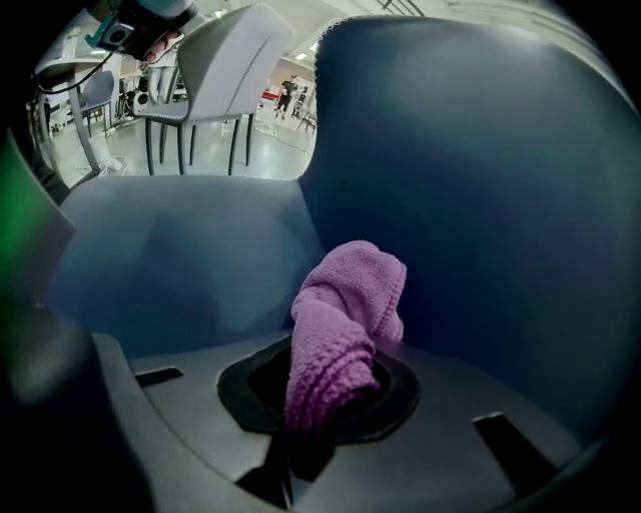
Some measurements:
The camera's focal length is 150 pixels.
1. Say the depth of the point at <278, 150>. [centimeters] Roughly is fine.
143 cm
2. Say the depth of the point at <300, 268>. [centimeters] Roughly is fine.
15 cm
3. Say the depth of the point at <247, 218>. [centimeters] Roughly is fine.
15 cm
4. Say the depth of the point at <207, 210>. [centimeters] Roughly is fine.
14 cm
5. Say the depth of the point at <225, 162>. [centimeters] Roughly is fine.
92 cm
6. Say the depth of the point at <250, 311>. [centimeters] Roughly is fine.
11 cm
